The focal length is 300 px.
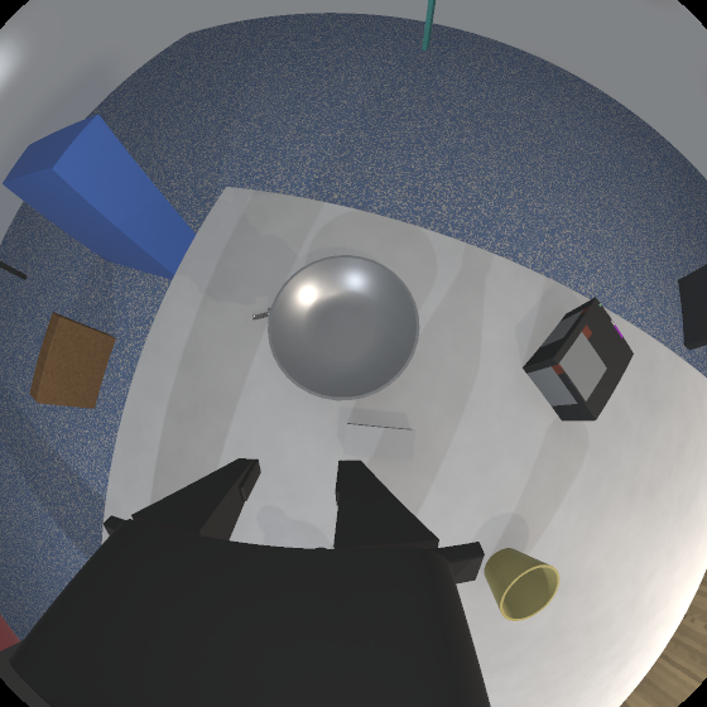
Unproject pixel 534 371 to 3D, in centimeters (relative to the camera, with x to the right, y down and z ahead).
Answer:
(20.6, 2.1, 29.7)

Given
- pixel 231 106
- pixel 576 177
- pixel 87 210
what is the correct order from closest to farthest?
1. pixel 87 210
2. pixel 576 177
3. pixel 231 106

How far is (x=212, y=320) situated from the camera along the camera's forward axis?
0.34m

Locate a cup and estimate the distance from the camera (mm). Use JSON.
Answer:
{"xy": [527, 588], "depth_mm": 227}

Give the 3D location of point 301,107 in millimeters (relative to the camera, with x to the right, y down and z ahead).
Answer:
(-346, -1621, 1483)

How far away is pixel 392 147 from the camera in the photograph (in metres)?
1.37

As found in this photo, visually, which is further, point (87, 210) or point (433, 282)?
point (87, 210)

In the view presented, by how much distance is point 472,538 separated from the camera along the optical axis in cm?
27.9

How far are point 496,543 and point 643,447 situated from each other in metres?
0.28

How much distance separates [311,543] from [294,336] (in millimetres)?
233

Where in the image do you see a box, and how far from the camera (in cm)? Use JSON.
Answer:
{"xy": [581, 362], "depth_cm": 25.0}

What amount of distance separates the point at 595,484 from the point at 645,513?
166 mm

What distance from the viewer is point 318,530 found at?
28.7 cm

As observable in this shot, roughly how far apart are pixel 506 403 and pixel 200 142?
7.279 feet

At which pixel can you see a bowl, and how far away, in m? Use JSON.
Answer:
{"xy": [344, 327], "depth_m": 0.327}

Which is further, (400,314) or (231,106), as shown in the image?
(231,106)

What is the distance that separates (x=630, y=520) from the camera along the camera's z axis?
26.3 cm

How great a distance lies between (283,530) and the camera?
11.31 inches

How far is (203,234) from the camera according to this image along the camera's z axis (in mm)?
365

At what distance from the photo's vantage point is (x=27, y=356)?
1.20 metres
